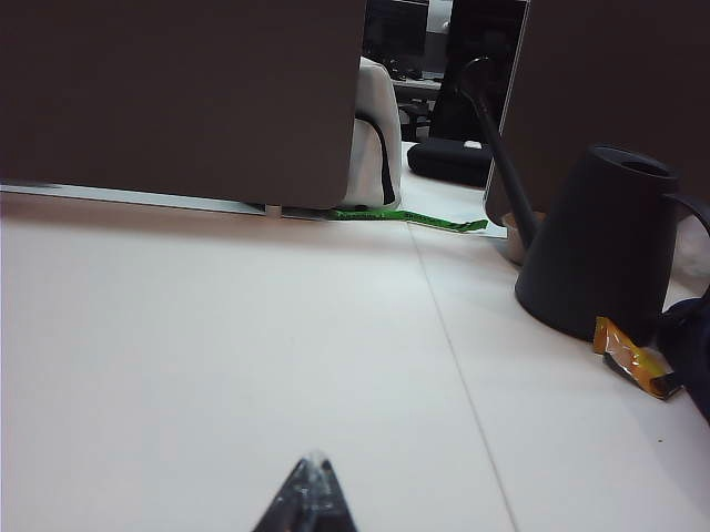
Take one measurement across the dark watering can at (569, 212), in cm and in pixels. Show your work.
Real span: about 18.5 cm
Opposite edges: (518, 299), (609, 146)
Span in the image = sqrt((609 - 518)^2 + (299 - 146)^2) = 178 px
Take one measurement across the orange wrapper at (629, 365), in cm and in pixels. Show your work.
Real span: about 3.2 cm
Opposite edges: (622, 376), (642, 347)
Span in the image = sqrt((642 - 622)^2 + (376 - 347)^2) = 35 px
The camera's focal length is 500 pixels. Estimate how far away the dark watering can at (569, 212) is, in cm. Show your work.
Distance from the camera = focal length * real span / span in the image = 500 * 18.5 / 178 = 52.0 cm
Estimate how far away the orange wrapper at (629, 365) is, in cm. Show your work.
Distance from the camera = focal length * real span / span in the image = 500 * 3.2 / 35 = 45.7 cm
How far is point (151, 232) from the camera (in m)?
0.632
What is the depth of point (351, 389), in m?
0.392
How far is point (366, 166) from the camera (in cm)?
76.1
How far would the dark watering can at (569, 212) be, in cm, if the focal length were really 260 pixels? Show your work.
Distance from the camera = focal length * real span / span in the image = 260 * 18.5 / 178 = 27.0 cm
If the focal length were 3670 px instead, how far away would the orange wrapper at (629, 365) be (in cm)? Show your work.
Distance from the camera = focal length * real span / span in the image = 3670 * 3.2 / 35 = 335.5 cm
